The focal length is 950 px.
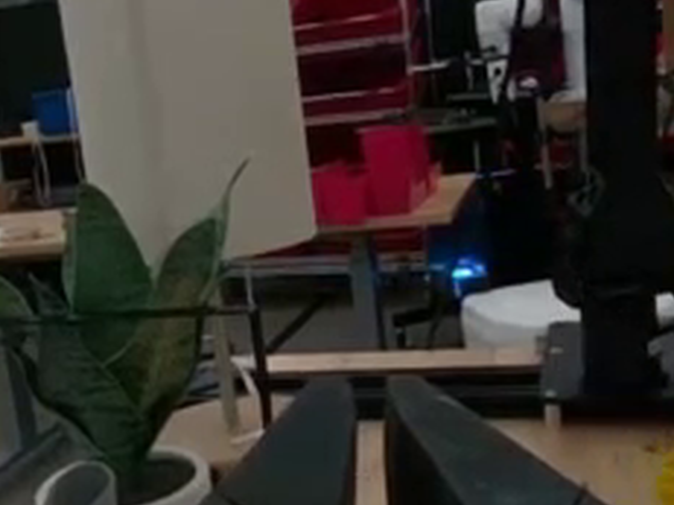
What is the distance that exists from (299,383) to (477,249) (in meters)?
2.38

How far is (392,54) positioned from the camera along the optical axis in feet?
12.06

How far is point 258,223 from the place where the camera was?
0.64 m

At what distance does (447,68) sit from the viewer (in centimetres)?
351.5

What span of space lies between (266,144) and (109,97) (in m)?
0.11

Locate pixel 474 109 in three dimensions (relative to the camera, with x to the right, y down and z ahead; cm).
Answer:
(48.2, -50.7, 338.9)

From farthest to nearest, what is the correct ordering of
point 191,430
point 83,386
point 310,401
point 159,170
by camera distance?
point 191,430 > point 159,170 > point 83,386 > point 310,401

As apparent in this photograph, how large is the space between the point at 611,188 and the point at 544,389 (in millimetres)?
178

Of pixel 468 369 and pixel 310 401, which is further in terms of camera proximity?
pixel 468 369

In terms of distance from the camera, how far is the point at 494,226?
3.14 metres

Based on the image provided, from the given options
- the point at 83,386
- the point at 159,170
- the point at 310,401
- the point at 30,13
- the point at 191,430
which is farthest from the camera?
the point at 30,13

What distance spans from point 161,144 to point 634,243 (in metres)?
0.35

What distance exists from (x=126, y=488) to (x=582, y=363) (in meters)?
0.41

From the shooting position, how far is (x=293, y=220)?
66.3 centimetres

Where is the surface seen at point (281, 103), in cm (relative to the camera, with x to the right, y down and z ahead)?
(-3.9, -10.2, 65.2)

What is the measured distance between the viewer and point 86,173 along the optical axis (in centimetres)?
61.8

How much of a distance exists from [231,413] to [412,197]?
1747mm

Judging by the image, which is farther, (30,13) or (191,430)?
(30,13)

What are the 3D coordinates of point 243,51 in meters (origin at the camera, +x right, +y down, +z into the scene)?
(-0.063, -0.134, 0.631)

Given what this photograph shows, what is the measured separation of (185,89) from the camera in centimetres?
60.7

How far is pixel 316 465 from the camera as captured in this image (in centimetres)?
8.0

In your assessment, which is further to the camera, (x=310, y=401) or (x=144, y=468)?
(x=144, y=468)

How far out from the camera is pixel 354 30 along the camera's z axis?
146.57 inches
